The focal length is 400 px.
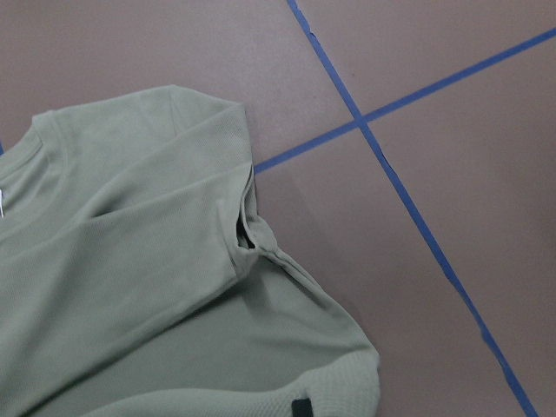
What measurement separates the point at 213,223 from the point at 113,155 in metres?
0.14

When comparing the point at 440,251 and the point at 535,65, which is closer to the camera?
the point at 440,251

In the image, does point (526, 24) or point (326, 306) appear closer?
point (326, 306)

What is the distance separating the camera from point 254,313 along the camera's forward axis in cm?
40.2

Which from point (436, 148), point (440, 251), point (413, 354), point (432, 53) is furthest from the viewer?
point (432, 53)

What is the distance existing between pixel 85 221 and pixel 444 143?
1.311ft

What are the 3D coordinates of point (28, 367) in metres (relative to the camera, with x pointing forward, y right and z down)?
(0.397, -0.249, 0.159)

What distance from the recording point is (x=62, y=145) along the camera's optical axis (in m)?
0.47

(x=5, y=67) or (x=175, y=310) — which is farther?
(x=5, y=67)

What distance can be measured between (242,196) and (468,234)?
24.0cm

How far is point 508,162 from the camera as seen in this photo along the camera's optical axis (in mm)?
436

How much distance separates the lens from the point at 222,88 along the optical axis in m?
0.48

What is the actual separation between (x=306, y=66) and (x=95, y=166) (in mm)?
272

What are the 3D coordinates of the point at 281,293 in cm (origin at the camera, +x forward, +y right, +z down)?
(41.0, 0.3, 8.8)

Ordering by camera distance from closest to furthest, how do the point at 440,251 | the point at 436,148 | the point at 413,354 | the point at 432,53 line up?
the point at 413,354 → the point at 440,251 → the point at 436,148 → the point at 432,53

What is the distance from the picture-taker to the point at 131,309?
40.4cm

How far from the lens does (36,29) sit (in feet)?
1.70

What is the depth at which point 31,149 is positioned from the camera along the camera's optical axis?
0.47m

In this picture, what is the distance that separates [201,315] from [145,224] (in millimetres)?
115

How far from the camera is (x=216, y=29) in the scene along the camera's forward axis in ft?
1.65

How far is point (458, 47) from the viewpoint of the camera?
1.568 ft

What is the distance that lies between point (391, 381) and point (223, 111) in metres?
0.34

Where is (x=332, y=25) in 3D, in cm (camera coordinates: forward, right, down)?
(49.5, 6.6, -22.4)
